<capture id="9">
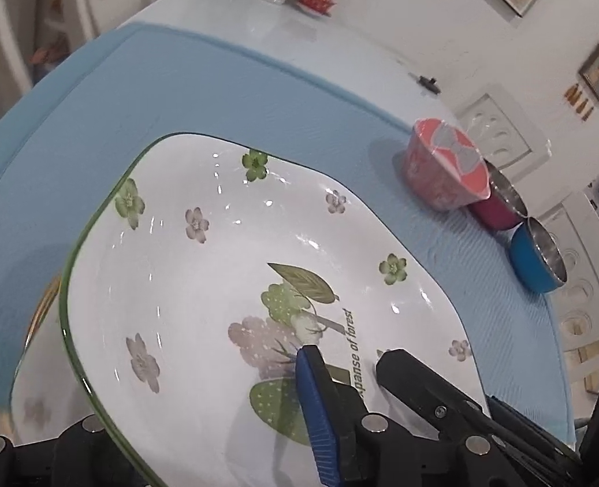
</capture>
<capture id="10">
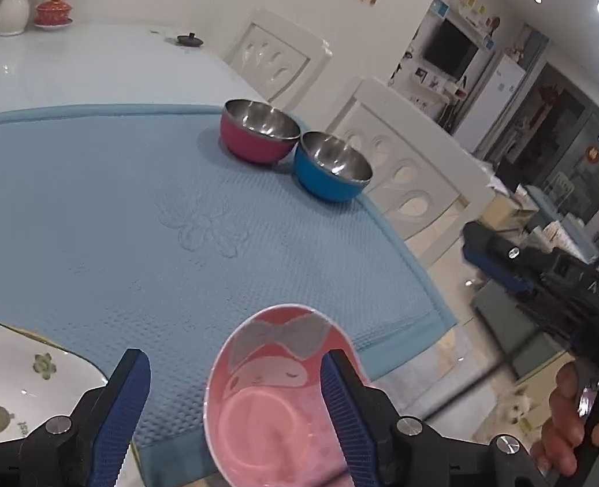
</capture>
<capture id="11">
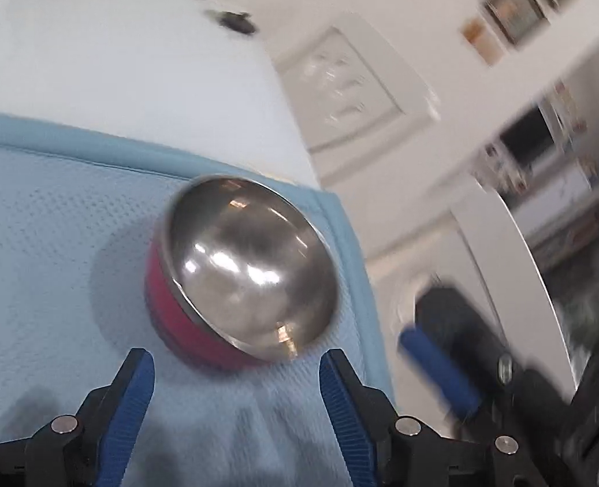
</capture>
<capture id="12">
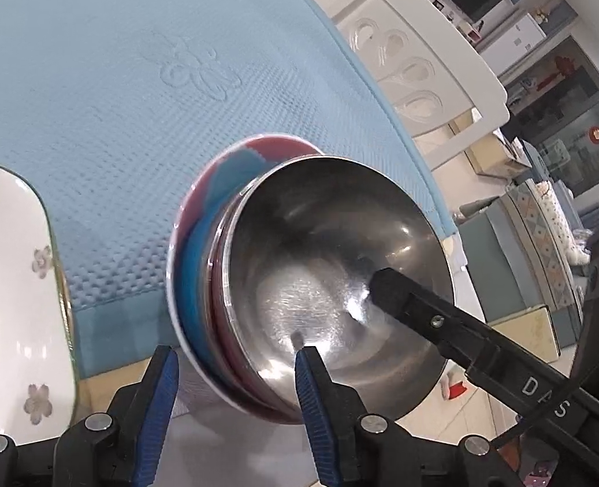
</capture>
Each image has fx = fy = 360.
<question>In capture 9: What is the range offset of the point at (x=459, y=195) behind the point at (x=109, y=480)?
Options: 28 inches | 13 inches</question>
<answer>13 inches</answer>
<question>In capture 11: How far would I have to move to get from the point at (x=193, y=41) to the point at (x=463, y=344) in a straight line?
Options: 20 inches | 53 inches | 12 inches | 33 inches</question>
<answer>20 inches</answer>
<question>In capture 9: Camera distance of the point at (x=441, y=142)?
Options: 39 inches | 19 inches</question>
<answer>19 inches</answer>
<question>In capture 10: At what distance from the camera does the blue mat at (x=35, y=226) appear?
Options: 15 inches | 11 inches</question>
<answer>11 inches</answer>
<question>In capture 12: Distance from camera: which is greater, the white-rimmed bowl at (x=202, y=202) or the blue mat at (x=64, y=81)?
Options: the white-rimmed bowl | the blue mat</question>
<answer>the blue mat</answer>
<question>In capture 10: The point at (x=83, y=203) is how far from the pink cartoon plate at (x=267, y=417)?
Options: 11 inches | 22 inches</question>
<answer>11 inches</answer>
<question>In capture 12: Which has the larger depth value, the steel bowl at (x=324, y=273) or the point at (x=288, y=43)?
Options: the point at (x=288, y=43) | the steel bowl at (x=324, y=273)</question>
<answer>the point at (x=288, y=43)</answer>
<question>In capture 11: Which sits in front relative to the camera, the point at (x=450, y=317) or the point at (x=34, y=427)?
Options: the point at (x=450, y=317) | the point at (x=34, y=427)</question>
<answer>the point at (x=34, y=427)</answer>
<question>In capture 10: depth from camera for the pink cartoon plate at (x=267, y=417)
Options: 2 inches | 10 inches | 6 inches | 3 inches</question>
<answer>10 inches</answer>
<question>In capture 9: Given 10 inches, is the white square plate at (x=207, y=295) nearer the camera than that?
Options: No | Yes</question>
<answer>Yes</answer>
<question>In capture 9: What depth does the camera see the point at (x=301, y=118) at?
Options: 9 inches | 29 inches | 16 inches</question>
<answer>16 inches</answer>
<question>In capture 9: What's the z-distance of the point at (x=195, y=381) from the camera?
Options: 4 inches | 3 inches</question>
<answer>4 inches</answer>
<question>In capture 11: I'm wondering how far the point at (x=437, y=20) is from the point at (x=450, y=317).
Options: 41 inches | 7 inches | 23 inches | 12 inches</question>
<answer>41 inches</answer>
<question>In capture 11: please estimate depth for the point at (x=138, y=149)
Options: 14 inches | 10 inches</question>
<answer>10 inches</answer>
